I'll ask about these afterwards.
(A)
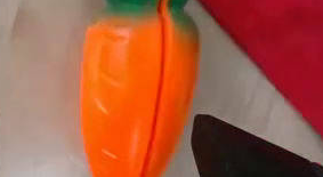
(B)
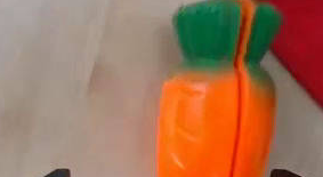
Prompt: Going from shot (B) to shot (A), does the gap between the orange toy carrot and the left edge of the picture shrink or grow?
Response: Shrink.

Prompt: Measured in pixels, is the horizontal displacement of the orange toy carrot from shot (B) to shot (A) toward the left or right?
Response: Left.

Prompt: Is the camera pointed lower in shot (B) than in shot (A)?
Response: No.

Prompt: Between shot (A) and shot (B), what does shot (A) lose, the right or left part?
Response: Left.

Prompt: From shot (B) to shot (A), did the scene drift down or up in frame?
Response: Up.

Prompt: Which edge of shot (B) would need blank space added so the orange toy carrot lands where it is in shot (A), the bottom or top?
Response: Bottom.

